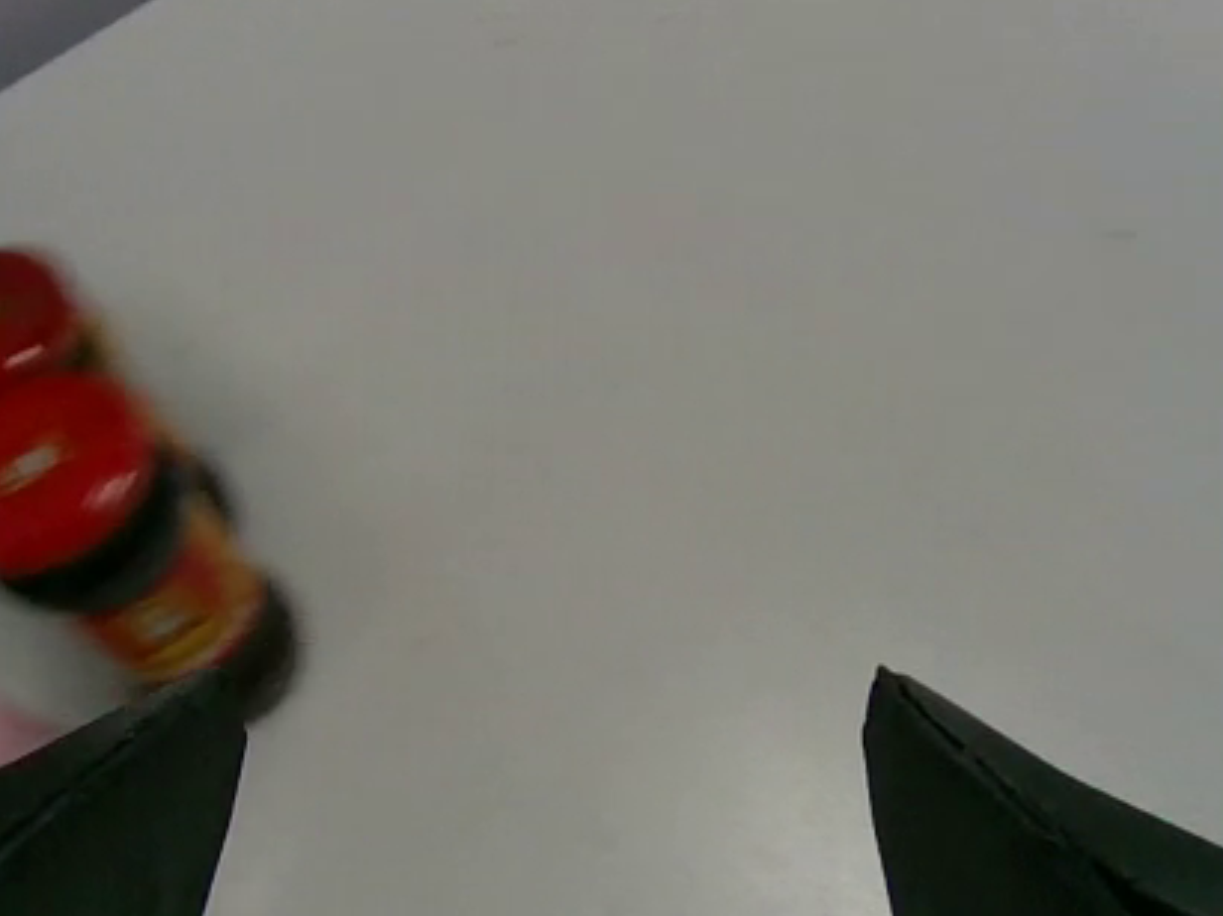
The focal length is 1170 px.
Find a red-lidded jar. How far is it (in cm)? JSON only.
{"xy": [61, 492], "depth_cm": 32.6}
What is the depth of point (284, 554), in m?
0.466
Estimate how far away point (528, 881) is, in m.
0.387
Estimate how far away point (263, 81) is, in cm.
61.8
